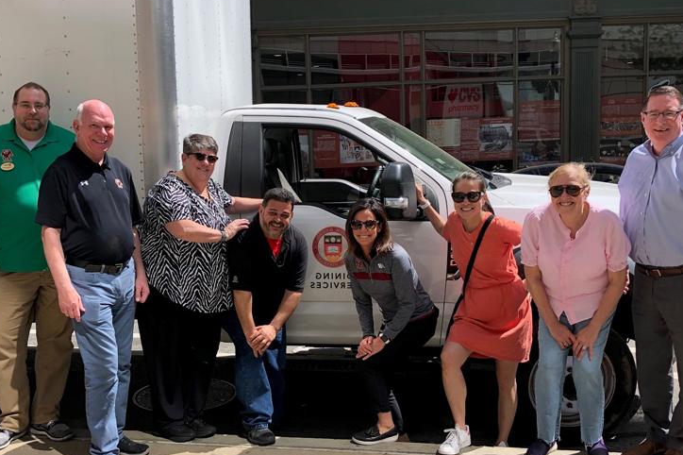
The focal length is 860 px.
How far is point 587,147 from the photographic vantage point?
16642mm

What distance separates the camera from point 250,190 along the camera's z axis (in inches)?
208

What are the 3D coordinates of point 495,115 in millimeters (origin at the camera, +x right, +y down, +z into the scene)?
(2967, -2149, 16768)

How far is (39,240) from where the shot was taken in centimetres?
477

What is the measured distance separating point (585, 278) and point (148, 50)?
265cm

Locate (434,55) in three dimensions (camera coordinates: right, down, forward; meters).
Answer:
(1.78, -3.29, 16.68)

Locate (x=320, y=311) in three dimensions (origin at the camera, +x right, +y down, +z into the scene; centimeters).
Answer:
(-13, 52, 531)

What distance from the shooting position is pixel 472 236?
4.69 meters

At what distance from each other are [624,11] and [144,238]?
13.8 meters

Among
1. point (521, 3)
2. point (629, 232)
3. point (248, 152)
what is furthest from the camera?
point (521, 3)

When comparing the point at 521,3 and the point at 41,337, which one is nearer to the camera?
the point at 41,337

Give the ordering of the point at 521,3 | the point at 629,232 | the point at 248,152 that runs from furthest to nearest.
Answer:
1. the point at 521,3
2. the point at 248,152
3. the point at 629,232

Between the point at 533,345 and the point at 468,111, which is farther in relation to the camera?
the point at 468,111

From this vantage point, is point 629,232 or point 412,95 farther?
point 412,95

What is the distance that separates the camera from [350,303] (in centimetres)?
527

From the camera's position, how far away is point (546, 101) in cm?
1677

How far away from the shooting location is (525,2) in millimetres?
16411

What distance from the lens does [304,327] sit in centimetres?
534

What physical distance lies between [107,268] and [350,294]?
61.4 inches

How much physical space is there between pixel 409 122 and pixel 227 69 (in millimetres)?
11256

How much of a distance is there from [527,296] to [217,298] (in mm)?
1753

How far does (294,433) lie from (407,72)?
12002mm

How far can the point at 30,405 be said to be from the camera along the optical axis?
539 cm
